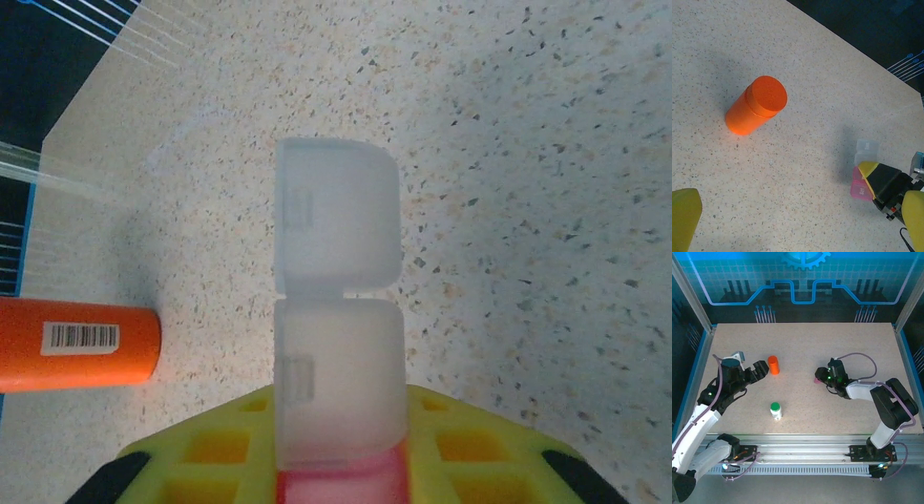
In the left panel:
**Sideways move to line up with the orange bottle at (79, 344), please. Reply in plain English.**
Roughly 149 millimetres to the left for the orange bottle at (79, 344).

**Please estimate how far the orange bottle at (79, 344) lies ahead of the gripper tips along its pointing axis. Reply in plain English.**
About 117 millimetres, forward only.

